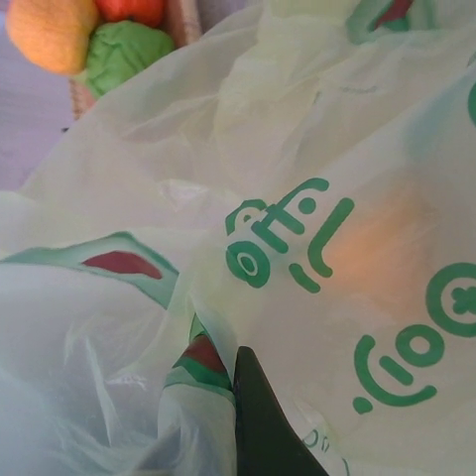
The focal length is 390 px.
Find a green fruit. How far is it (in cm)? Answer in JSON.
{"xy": [124, 47], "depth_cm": 27.8}
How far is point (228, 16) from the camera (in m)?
0.294
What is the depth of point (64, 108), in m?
0.489
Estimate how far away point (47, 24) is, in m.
0.266
